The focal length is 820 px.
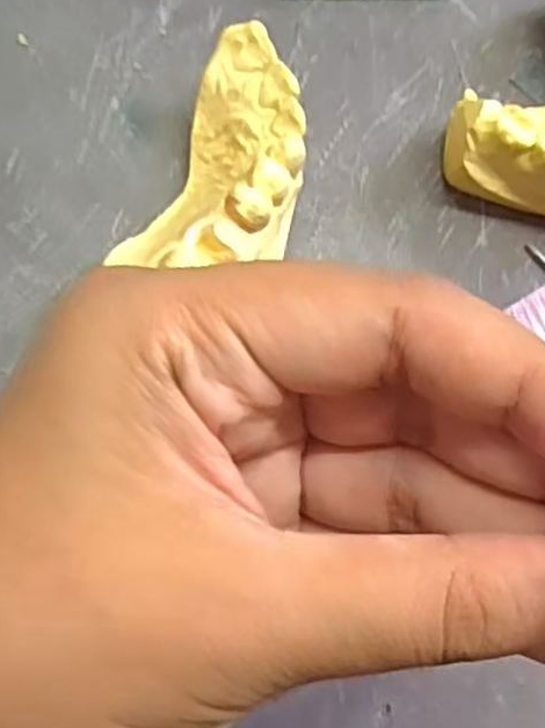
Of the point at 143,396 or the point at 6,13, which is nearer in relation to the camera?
the point at 143,396

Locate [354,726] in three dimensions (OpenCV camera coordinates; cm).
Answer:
(1.9, 8.4, 18.7)

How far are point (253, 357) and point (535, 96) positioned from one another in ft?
0.447

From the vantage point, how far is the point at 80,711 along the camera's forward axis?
10.2cm

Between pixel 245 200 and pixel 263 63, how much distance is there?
1.34 inches

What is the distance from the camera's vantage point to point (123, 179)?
194mm

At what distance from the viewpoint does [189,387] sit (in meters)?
0.111

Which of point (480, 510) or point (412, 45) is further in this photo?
point (412, 45)

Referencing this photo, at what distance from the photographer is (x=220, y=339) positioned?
111 millimetres

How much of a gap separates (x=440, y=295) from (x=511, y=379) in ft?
0.049

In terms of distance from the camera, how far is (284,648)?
0.342 ft

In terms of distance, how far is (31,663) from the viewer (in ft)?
0.330

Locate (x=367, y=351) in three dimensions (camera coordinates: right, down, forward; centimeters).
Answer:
(1.3, -0.2, 11.1)

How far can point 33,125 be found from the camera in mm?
193

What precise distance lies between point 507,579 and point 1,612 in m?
0.064

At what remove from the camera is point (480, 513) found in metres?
0.122

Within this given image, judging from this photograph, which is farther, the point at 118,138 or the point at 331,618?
the point at 118,138

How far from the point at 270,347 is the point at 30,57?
12.2cm

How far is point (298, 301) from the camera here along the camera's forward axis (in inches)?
4.38

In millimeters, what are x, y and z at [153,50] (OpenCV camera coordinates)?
(-28, -75, 199)

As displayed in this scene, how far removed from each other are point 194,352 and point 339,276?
0.073ft
